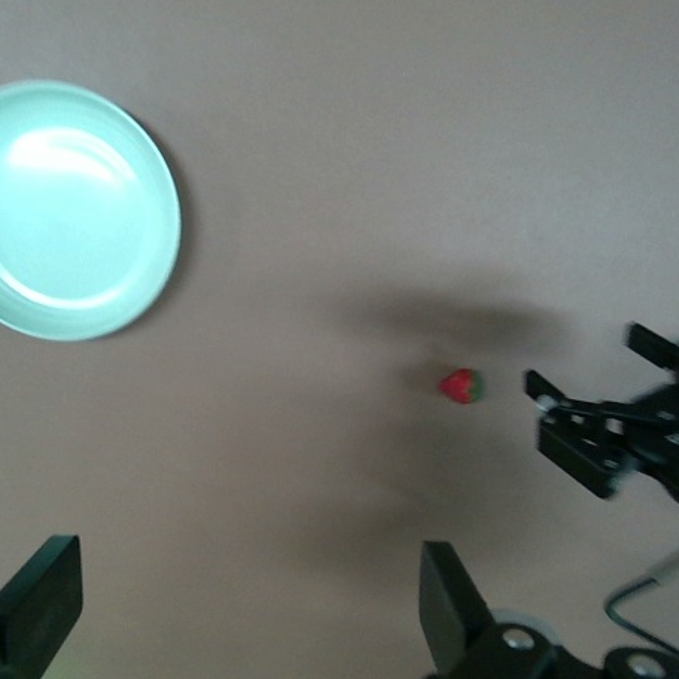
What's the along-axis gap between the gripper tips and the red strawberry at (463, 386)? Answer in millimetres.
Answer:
340 millimetres
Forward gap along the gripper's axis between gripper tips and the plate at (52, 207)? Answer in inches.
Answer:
12.7 inches
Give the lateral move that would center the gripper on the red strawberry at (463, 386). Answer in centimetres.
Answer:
16.3 centimetres right
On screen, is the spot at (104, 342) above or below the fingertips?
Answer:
Above
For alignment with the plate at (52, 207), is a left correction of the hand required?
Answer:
Yes
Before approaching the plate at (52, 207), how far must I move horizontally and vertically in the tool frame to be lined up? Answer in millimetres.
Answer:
184 millimetres left, 156 millimetres up
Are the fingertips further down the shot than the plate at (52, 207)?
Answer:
Yes
